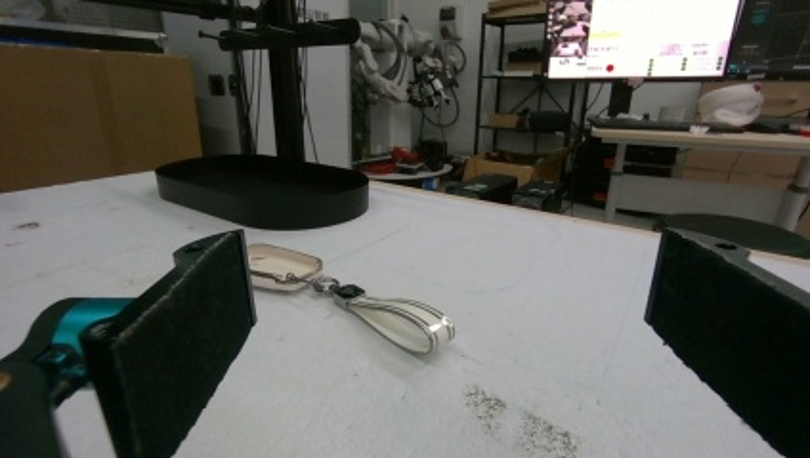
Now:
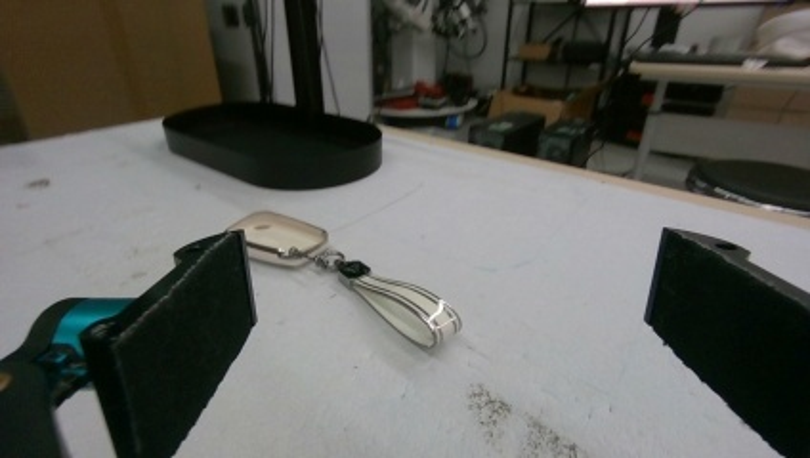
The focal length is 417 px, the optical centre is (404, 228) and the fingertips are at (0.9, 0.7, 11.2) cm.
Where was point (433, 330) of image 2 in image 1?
[429, 335]
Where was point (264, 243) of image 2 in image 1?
[261, 270]
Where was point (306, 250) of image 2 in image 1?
[302, 276]
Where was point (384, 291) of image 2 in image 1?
[383, 306]
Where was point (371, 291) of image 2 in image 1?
[368, 308]
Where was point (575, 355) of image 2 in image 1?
[562, 359]
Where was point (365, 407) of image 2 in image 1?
[367, 407]
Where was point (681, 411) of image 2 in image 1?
[661, 401]
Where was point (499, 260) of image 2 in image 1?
[485, 284]
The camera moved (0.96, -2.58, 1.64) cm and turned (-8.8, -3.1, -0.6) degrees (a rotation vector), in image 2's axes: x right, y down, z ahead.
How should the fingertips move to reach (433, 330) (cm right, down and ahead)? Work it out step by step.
Same point in image 1: (429, 335)
Lens distortion: small
With the camera's turn undone = (429, 335) rotated by (8.8, 3.1, 0.6) degrees = (450, 270)
Parallax in y = 270 - 330 = -60 px
Pixels from centre = 270 - 228 = 42 px
Depth = (focal length * move down - pixels from centre * move ahead) / parallax = (417 * (-2.58) - 42 * 1.64) / (-60) = (-1075.86 - 68.88) / (-60) = -1144.74 / (-60) = 19.1 cm
Right of the camera = (x - centre x) * depth / focal length = (433 - 404) * 19.1 / 417 = 1.3 cm
Down from the camera = (y - centre y) * depth / focal length = (330 - 228) * 19.1 / 417 = 4.7 cm
From the fingertips = (right, down, depth) - fingertips = (1.3, 4.7, 19.1) - (0.9, 0.7, 11.2) = (0.4, 4.0, 7.9) cm
Between the fingers? no
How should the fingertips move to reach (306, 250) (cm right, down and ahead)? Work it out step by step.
Same point in image 1: (302, 276)
Lens distortion: small
With the camera's turn undone = (302, 276) rotated by (8.8, 3.1, 0.6) degrees = (326, 211)
Parallax in y = 211 - 250 = -39 px
Pixels from centre = 211 - 228 = -17 px
Depth = (focal length * move down - pixels from centre * move ahead) / parallax = (417 * (-2.58) - (-17) * 1.64) / (-39) = (-1075.86 - (-27.88)) / (-39) = -1047.98 / (-39) = 26.9 cm
Right of the camera = (x - centre x) * depth / focal length = (306 - 404) * 26.9 / 417 = -6.3 cm
Down from the camera = (y - centre y) * depth / focal length = (250 - 228) * 26.9 / 417 = 1.4 cm
From the fingertips = (right, down, depth) - fingertips = (-6.3, 1.4, 26.9) - (0.9, 0.7, 11.2) = (-7.2, 0.7, 15.7) cm
Between the fingers? no
